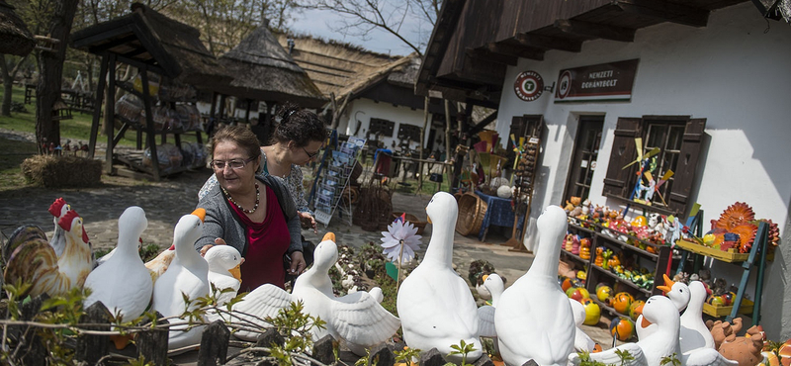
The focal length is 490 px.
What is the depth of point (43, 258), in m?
1.35
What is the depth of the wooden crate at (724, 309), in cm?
384.8
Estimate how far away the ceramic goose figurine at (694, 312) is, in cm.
202.5
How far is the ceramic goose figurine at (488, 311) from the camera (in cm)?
184.3
